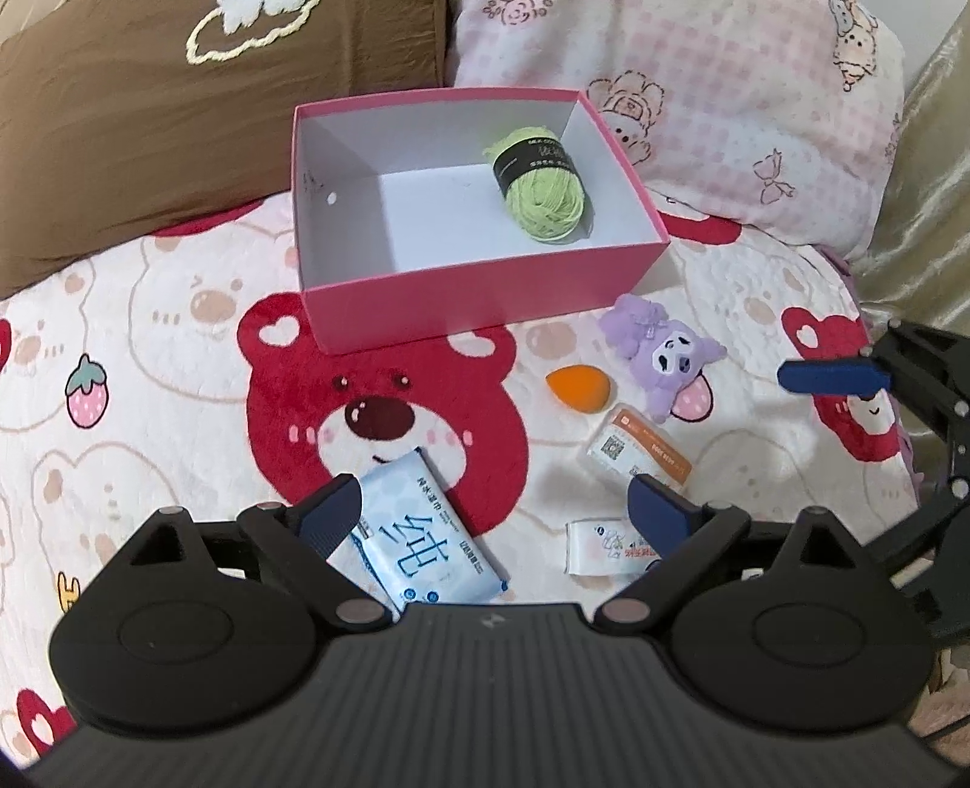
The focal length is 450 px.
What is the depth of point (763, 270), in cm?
48.1
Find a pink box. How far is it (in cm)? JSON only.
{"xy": [412, 247], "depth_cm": 41.5}
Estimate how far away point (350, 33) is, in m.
0.312
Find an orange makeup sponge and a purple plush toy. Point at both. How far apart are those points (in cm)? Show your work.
Orange makeup sponge: pixel (581, 387), depth ≈ 36.4 cm
Purple plush toy: pixel (665, 351), depth ≈ 37.9 cm
Gap across the image ≈ 8.6 cm
Depth gap = 37.9 - 36.4 = 1.5 cm
Straight-line distance = √(gap across the image² + depth gap²) = √(8.6² + 1.5²) = 8.7 cm
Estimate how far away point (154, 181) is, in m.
0.336
